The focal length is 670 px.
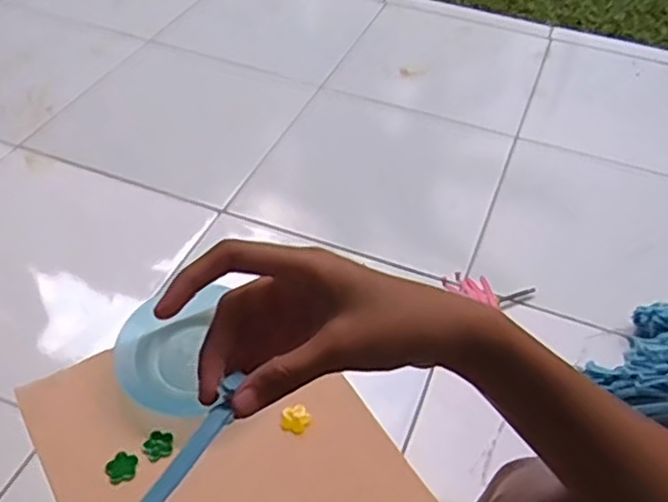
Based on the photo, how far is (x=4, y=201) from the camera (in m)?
1.098

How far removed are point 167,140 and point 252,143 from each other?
0.168m

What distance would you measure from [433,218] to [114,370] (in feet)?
5.564

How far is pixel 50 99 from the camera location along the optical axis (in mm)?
1198

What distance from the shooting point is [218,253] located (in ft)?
1.003

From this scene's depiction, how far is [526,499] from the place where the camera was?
0.372 metres

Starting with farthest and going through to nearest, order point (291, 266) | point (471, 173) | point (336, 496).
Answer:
point (471, 173)
point (336, 496)
point (291, 266)

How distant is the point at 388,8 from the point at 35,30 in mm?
764

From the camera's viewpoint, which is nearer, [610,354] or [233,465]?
[233,465]

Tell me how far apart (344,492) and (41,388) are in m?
0.264

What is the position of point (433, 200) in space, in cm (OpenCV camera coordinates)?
(32.3, -16.4, 214.3)

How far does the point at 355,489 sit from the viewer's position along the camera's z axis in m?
0.515

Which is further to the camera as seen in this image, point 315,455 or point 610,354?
point 610,354

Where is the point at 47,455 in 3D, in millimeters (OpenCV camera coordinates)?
(-221, 157, 530)

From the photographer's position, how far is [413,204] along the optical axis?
7.213 ft

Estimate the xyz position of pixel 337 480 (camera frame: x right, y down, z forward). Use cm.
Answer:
(0.4, 17.7, 52.1)

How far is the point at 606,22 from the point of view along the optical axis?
1.996 metres

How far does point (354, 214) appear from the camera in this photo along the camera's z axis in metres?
2.268

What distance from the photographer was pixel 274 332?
0.336 m

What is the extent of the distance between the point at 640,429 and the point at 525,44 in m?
1.234

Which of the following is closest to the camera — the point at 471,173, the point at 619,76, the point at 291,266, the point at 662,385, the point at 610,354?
the point at 291,266

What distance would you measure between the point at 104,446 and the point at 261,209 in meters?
1.885
